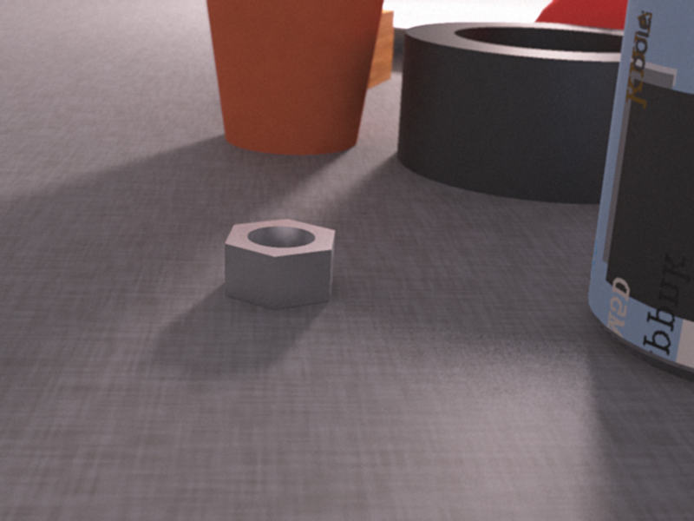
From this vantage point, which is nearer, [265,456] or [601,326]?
[265,456]

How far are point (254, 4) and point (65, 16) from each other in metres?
0.479

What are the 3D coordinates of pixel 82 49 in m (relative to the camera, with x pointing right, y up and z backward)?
(-0.166, 0.133, -0.618)

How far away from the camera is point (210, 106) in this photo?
46.3 cm

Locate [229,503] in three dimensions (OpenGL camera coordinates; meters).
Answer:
(-0.019, -0.039, -0.158)

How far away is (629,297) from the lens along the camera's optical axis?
211mm

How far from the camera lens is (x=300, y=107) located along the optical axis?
37.1 cm

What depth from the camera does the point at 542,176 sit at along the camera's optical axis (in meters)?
0.330

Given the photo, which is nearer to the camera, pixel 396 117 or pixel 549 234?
pixel 549 234

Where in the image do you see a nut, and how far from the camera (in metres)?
[279,267], 0.230 metres

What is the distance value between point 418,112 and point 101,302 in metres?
0.161

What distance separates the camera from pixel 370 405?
0.625 ft

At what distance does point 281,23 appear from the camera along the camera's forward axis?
357 mm

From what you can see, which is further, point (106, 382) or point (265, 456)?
point (106, 382)

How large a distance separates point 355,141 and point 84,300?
18.6 cm

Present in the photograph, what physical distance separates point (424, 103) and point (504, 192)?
44 millimetres

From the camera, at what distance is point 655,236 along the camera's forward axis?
20.3cm

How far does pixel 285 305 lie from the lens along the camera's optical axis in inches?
9.22
